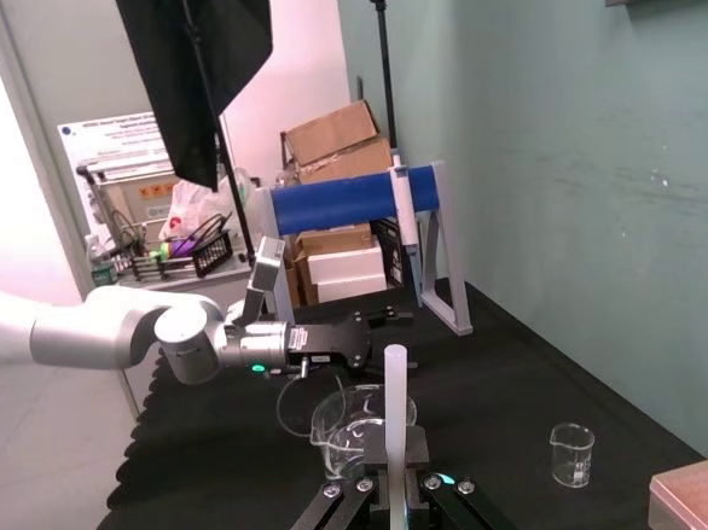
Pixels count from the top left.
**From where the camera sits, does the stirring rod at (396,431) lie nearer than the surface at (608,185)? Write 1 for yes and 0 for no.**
1

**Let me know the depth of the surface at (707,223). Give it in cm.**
72.1 centimetres

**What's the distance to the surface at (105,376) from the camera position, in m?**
2.278 metres

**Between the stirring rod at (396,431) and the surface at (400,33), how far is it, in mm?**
1893 millimetres

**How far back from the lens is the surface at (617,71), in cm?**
83.5 centimetres

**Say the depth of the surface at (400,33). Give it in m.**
1.794 metres

